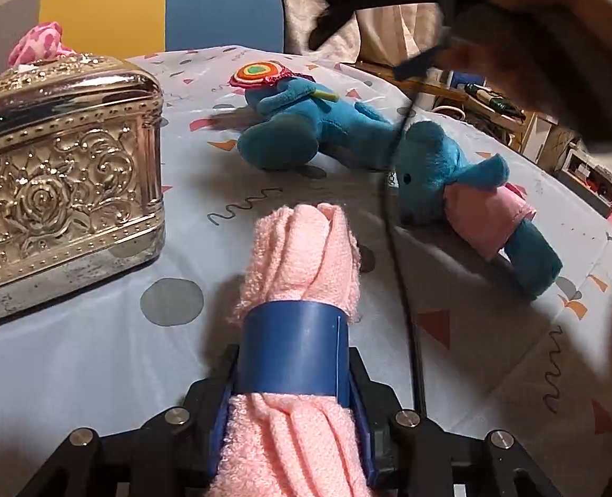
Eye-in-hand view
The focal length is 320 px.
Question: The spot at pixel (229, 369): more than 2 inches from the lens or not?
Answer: yep

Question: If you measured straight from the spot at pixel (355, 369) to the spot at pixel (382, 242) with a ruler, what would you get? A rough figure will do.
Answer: ~5 inches

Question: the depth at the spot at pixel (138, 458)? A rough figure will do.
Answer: ~2 inches

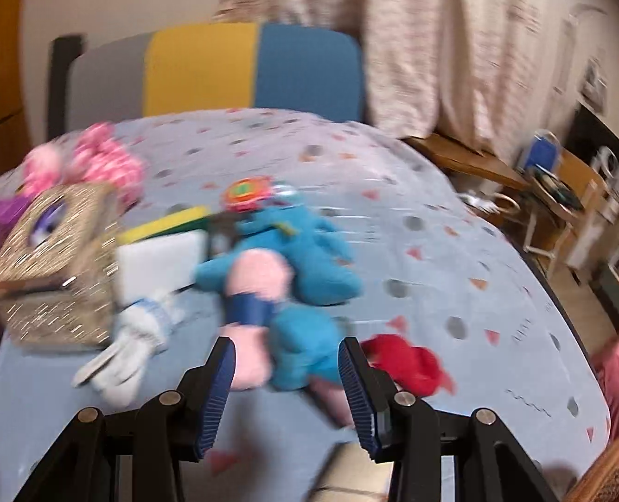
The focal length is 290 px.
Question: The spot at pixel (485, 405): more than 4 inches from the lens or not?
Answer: yep

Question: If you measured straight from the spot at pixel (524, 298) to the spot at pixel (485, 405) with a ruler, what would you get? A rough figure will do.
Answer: ~9 inches

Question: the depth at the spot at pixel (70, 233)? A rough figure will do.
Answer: ~7 inches

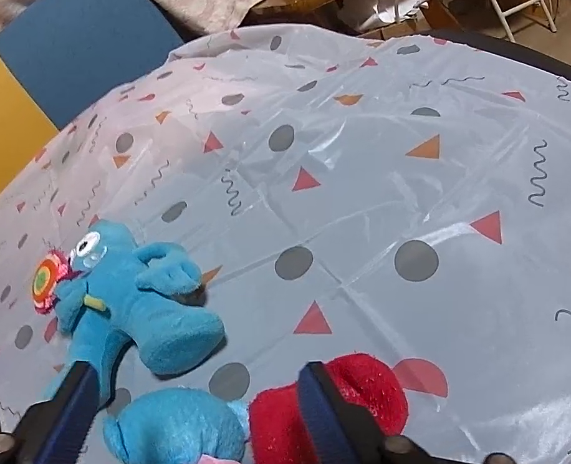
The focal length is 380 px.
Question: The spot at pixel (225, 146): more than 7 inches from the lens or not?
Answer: yep

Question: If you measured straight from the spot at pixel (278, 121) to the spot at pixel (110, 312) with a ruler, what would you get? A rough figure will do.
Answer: ~10 inches

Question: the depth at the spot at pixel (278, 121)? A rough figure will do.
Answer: ~15 inches

